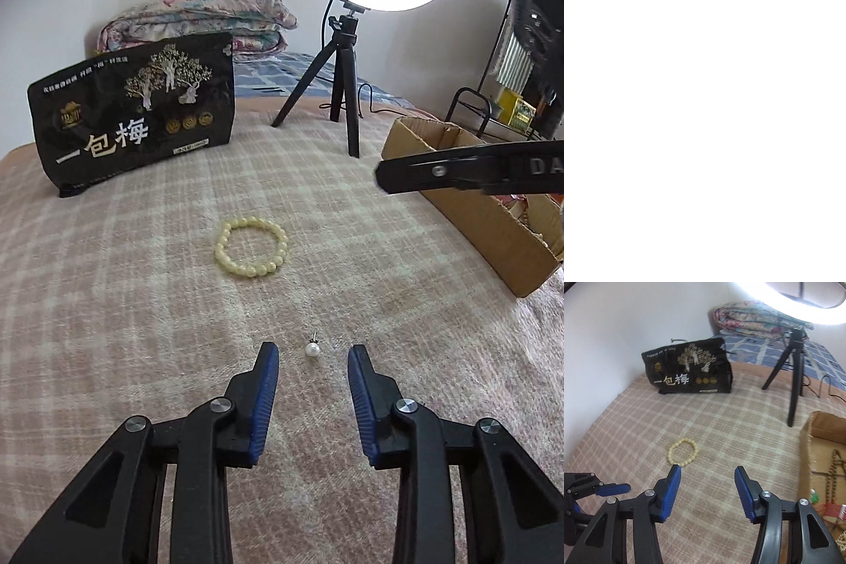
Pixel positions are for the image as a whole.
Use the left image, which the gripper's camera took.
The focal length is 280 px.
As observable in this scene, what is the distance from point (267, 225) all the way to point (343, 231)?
6.6 centimetres

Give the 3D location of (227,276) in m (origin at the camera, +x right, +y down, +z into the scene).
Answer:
(-0.039, -0.003, 0.202)

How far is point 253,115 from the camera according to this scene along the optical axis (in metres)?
0.402

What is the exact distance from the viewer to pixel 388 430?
0.067m

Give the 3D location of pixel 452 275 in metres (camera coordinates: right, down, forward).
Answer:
(0.151, -0.005, 0.222)

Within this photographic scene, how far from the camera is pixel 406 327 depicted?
18.7 cm

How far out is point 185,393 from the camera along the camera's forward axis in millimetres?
149

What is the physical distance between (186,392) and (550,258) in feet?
0.998

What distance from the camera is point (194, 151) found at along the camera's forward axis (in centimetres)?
31.5

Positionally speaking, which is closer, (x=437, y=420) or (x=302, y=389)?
(x=437, y=420)

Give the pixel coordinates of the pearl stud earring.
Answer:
(312, 348)

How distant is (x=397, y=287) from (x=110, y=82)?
13.48 inches

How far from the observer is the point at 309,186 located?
28.2 cm

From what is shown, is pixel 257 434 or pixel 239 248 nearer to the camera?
pixel 257 434

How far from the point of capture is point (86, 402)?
0.134 metres

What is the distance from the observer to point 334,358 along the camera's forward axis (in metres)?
0.170

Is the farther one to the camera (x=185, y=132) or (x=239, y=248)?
(x=185, y=132)

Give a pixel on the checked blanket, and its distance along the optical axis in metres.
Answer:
[79, 311], 0.170 metres

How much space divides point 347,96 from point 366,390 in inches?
14.47

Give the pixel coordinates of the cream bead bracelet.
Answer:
(252, 254)
